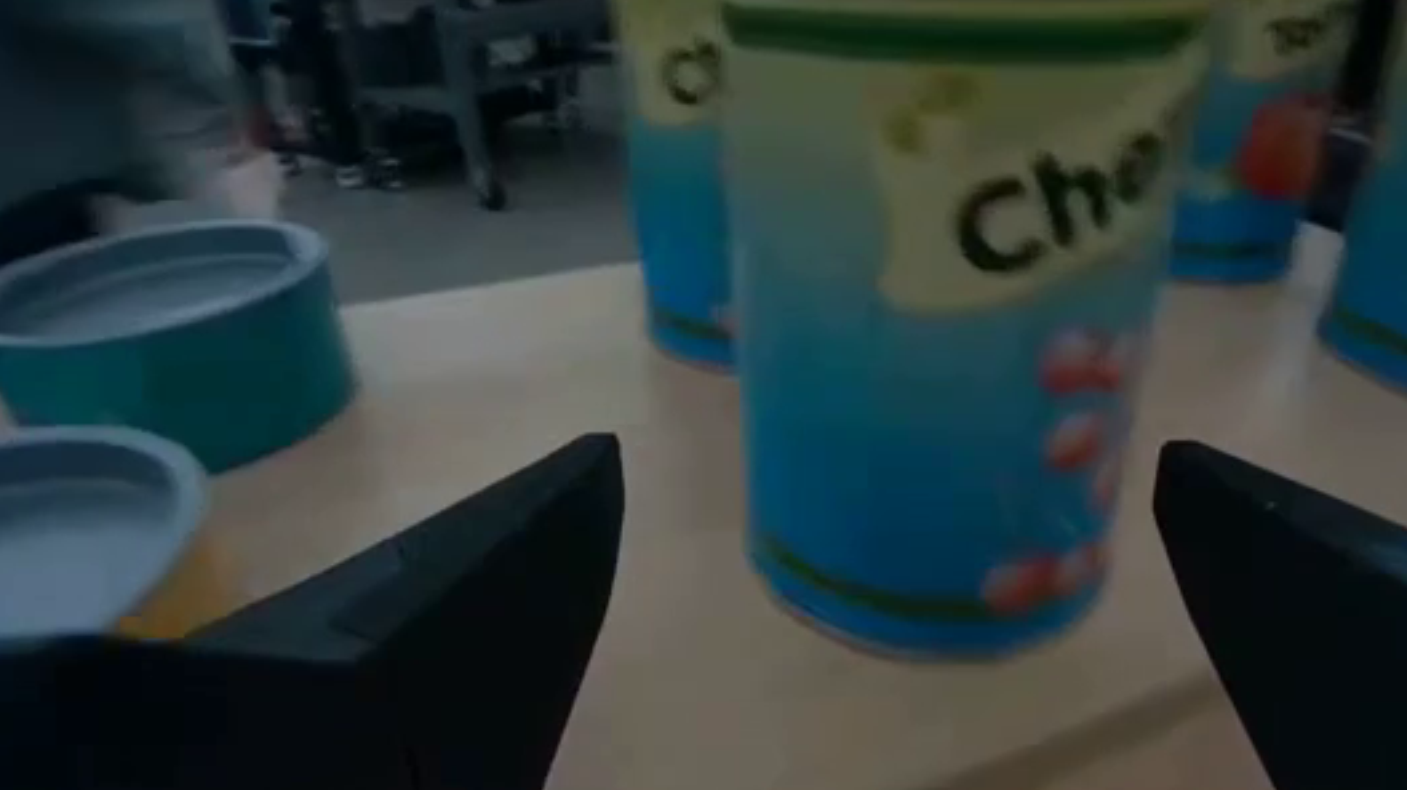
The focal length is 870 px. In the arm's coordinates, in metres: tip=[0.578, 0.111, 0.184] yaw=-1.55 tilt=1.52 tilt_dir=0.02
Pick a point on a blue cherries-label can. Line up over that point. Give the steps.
Blue cherries-label can: pixel (973, 286)
Spot straight below the gripper: (910, 488)
Gap right in the image ≈ 0.005 m
Gap up in the image ≈ 0.001 m
Image right, in the arm's axes = (cos(yaw), sin(yaw)) = (cos(-1.55), sin(-1.55)) = (0.021, -1.000)
Image up, in the arm's axes = (-sin(yaw), cos(yaw)) = (1.000, 0.021)
Move = gap right × image right + gap up × image up = 0.005 × (0.021, -1.000) + 0.001 × (1.000, 0.021) = (0.001, -0.005) m
New position = tip + move = (0.578, 0.111) + (0.001, -0.005) = (0.579, 0.106) m
Length of the move = √(0.001² + (-0.005)²) = 0.005 m
Lined up before moving (within 0.02 m)? 0.005 < 0.02, so yes
